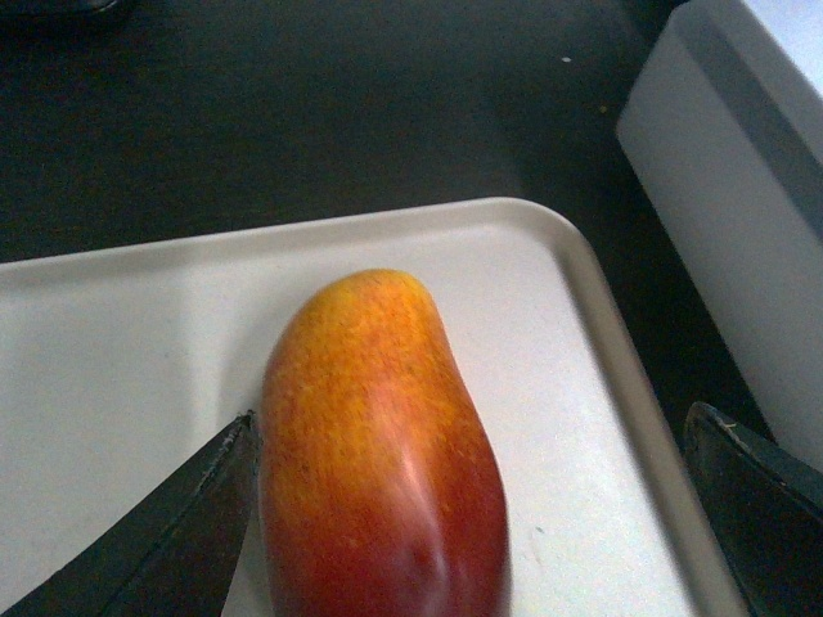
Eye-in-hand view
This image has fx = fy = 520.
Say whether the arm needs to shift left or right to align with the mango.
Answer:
Left
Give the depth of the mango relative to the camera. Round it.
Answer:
4 in
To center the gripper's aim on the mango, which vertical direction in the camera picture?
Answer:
Down
